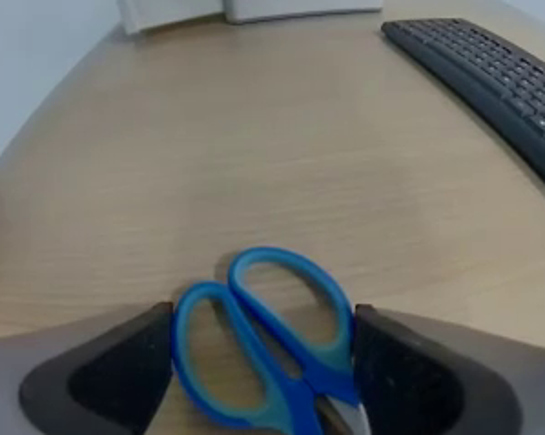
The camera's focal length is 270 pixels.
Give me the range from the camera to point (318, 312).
12.4cm.

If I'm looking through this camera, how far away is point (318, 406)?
8.5cm.

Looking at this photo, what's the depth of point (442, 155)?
15.7cm.

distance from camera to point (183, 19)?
32.3cm.

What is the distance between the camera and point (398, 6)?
36.8cm.

